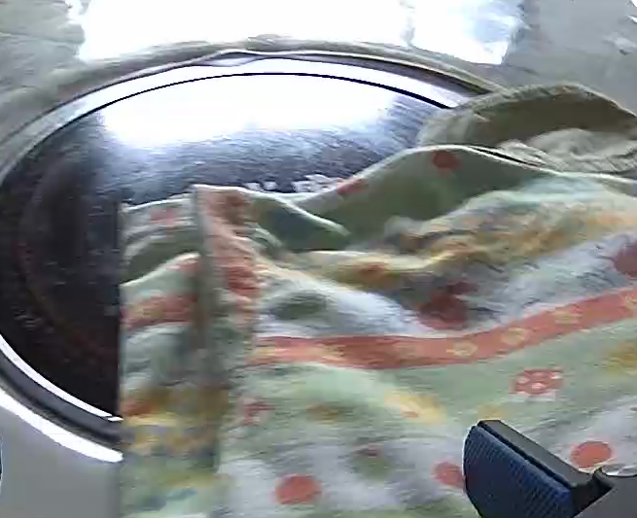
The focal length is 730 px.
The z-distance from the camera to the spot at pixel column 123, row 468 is 17.1 cm.
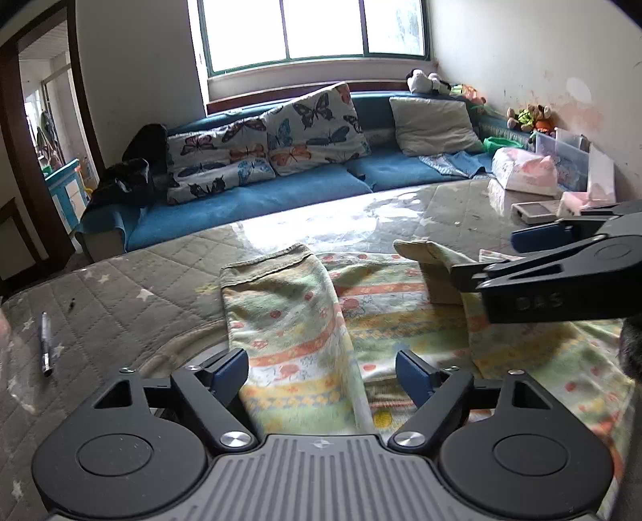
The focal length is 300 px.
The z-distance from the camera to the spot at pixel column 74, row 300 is 30.9 cm.
